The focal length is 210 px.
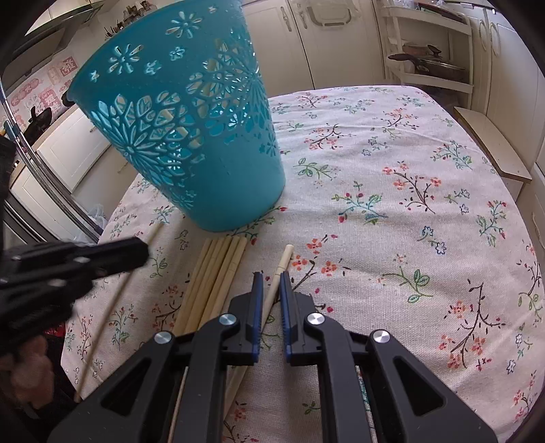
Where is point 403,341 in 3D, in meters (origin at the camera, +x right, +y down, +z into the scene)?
(0.069, 0.059, 0.082)

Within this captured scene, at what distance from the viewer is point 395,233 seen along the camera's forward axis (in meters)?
0.122

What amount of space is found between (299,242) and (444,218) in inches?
4.34

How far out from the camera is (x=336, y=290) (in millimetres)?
115

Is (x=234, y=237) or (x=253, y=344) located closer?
(x=253, y=344)

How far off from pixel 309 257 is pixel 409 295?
0.224 feet

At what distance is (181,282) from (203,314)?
0.039m

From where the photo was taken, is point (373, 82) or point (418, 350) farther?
point (373, 82)

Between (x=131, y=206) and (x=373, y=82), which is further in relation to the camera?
(x=373, y=82)

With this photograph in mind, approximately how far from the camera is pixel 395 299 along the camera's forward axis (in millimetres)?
98

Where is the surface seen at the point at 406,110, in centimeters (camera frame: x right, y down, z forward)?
(17.4, -15.3, 19.8)

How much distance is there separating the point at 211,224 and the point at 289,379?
12.4cm

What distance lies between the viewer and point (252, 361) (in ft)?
0.223

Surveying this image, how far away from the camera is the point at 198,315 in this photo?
129 millimetres

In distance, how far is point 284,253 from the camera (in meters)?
0.139

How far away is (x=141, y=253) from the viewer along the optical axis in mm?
120

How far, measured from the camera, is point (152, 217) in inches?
8.49
